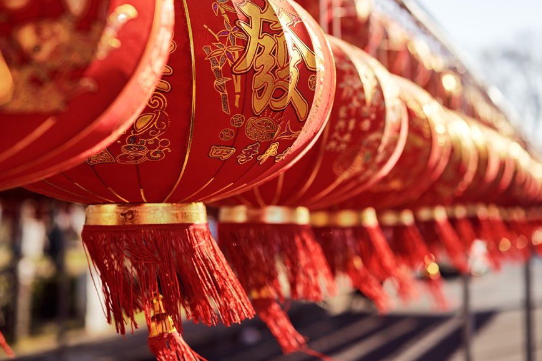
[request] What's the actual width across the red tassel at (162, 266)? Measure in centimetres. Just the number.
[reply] 22.0
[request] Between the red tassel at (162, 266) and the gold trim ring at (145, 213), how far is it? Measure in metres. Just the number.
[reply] 0.064
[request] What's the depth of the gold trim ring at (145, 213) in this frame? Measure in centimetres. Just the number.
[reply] 111.5
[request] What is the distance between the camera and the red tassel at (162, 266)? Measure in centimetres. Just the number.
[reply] 110.3
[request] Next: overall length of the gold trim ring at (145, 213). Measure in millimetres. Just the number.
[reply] 140
